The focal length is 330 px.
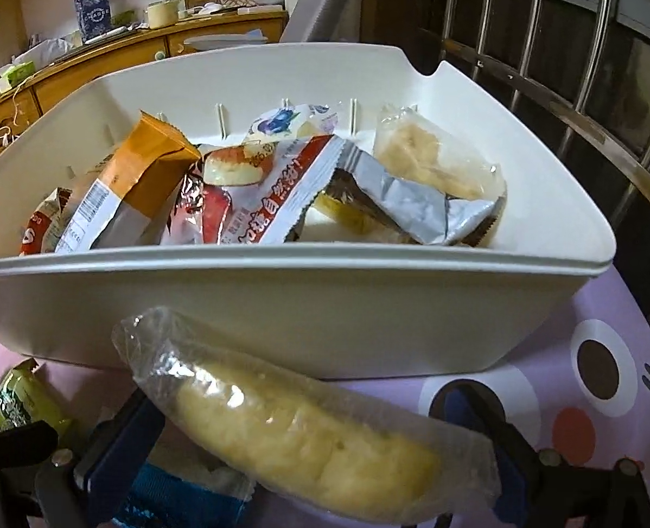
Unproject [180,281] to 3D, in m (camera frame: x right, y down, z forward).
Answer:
(-0.035, 0.004, 0.077)

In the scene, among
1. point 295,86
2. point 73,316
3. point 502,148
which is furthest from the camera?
point 295,86

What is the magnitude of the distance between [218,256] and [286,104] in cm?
24.4

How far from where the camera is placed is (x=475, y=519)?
0.10 meters

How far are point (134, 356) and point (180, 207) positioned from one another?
0.291 ft

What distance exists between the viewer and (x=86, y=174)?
18.3cm

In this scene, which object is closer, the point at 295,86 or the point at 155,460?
the point at 155,460

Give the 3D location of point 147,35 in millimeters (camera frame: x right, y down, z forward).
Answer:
(-496, -679, 694)

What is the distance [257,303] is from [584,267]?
9.6 centimetres

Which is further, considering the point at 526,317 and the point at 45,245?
the point at 45,245

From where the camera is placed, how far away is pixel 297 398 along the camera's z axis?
75 millimetres

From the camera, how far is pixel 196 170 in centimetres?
15.0

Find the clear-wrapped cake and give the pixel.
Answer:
(298, 436)

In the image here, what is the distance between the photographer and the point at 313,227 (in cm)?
20.6

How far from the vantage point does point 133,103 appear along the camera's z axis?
9.96 inches

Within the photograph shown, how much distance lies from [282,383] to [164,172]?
12.4cm

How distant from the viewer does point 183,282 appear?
0.08m

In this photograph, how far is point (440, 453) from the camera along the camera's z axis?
0.07m
